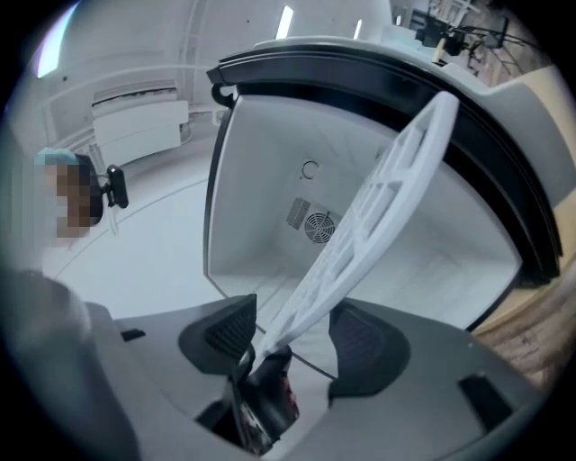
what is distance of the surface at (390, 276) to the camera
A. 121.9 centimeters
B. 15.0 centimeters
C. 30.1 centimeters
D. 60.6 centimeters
C
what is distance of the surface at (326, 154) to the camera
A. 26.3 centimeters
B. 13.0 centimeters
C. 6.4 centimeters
A
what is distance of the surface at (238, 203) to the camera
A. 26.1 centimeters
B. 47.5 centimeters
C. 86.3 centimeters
A
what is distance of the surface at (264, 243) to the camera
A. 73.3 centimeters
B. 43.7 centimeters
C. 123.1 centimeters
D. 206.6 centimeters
B
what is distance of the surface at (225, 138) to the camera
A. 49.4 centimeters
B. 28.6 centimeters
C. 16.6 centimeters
C
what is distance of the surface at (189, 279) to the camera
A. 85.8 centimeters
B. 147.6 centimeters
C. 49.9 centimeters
C
